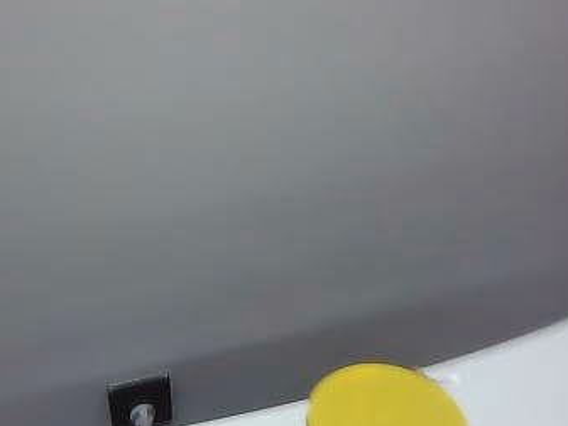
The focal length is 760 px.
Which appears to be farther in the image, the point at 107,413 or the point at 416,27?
the point at 107,413

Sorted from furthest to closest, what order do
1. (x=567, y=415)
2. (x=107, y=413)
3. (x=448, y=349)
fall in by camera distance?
(x=448, y=349) → (x=107, y=413) → (x=567, y=415)

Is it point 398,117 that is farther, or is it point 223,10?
point 398,117

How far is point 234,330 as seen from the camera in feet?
3.459

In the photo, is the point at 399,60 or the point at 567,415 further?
the point at 399,60

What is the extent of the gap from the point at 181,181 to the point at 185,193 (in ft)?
0.059

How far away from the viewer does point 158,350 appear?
1.026 metres

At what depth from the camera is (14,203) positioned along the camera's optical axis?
2.702ft

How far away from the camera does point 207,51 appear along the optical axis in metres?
0.819

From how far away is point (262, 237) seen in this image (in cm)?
98.8

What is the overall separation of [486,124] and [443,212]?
132 mm

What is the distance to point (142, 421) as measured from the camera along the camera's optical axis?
1.076 m

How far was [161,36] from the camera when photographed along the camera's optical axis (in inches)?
31.08

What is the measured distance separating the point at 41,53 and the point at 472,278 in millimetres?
702

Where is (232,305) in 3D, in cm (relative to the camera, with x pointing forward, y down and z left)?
(103.0, 12.4, 6.9)

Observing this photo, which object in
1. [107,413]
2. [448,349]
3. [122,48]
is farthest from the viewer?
[448,349]

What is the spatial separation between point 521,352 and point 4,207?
54.3 cm

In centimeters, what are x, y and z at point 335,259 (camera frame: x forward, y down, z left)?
(105.0, 6.3, -6.9)

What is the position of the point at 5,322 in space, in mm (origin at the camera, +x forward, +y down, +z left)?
(903, 133, 336)

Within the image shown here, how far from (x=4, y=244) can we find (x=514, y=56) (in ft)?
2.130

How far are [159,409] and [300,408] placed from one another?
0.489 m

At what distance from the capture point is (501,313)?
121.0 cm

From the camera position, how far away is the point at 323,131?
93.6 centimetres
